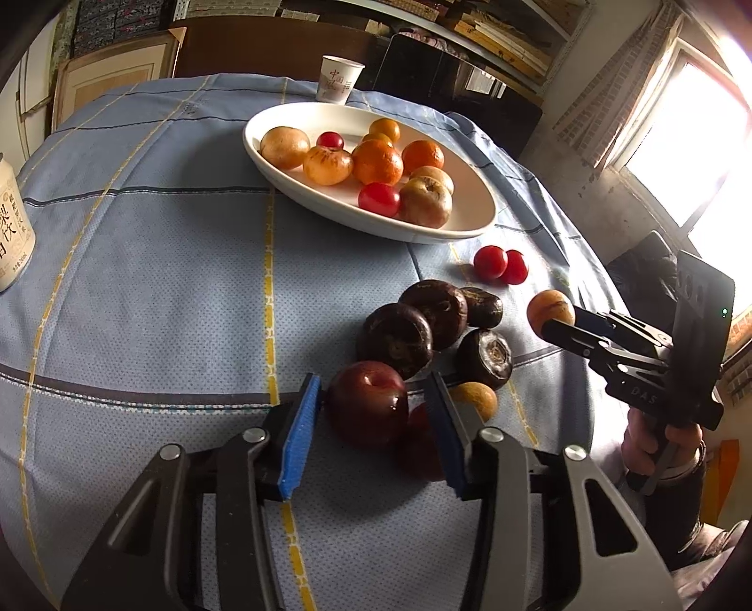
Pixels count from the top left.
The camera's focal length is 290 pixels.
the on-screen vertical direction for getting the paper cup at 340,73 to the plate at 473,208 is down
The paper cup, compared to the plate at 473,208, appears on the left side in the image.
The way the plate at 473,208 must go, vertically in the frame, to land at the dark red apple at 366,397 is down.
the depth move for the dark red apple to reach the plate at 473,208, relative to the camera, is farther
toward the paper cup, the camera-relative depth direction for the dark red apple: farther
